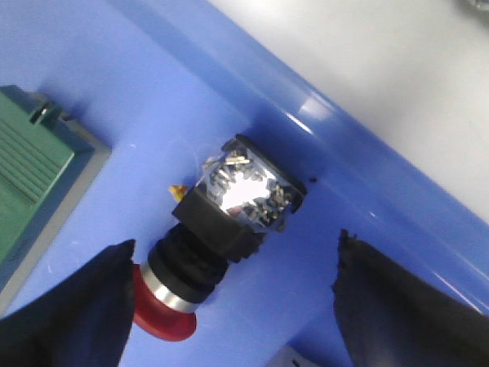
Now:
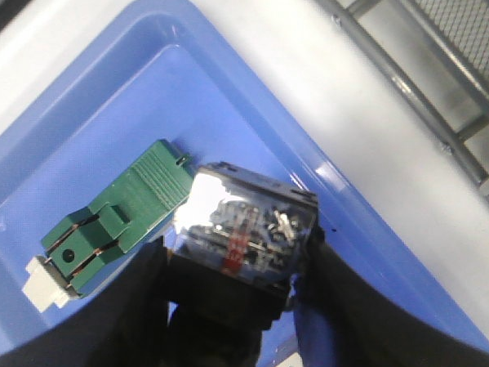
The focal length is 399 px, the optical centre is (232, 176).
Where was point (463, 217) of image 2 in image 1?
out of view
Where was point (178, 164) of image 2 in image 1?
[34, 122]
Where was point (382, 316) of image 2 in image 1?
on the gripper
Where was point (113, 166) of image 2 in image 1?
out of view
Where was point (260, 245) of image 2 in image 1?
moved
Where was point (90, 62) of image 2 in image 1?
out of view
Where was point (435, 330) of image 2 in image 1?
on the gripper
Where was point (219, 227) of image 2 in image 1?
moved
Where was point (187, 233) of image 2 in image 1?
moved
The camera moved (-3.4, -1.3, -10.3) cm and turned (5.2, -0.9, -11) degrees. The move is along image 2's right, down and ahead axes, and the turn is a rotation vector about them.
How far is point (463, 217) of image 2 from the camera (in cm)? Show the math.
In image 1: out of view, so can't triangulate
Depth ≈ 25.3 cm
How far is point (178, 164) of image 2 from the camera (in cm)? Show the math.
In image 1: (34, 122)
Lens distortion: small
Corrected for the turn = (34, 122) rotated by (-5.2, 0.9, 11) degrees = (54, 123)
Shift in x = 54 − 178 = -124 px
Pixels from centre = 54 − 232 = -178 px
Depth = (focal length × move right − pixels from centre × move ahead) / shift = (399 × (-3.4) − (-178) × (-10.3)) / (-124) = (-1356.6 − 1833.4) / (-124) = -3190 / (-124) = 25.7 cm
